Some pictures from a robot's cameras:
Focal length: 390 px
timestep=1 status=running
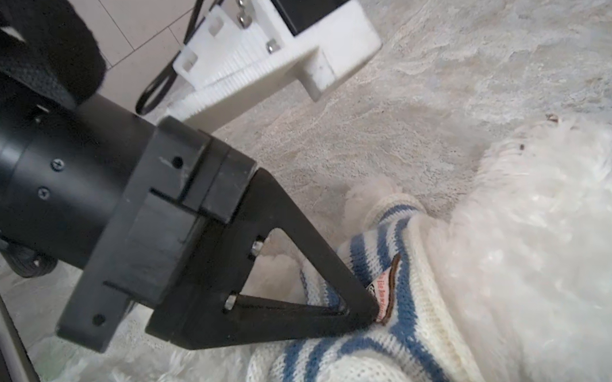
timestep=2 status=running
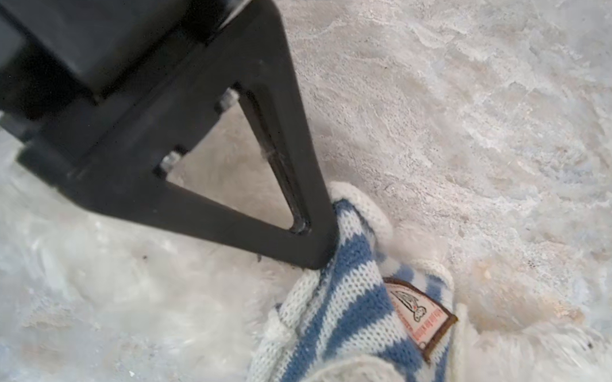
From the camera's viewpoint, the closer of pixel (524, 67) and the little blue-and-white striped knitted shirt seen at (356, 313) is the little blue-and-white striped knitted shirt seen at (356, 313).
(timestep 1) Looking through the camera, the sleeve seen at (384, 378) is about 0.12 m away.
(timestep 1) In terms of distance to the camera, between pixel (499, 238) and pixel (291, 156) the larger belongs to pixel (291, 156).
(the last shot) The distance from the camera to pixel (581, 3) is 0.46 m.
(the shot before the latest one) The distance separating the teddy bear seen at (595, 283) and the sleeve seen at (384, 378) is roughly 0.09 m.
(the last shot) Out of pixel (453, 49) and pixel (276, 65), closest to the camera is pixel (276, 65).
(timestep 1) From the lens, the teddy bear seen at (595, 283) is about 0.13 m away.
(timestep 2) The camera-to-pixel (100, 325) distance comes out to 0.23 m.
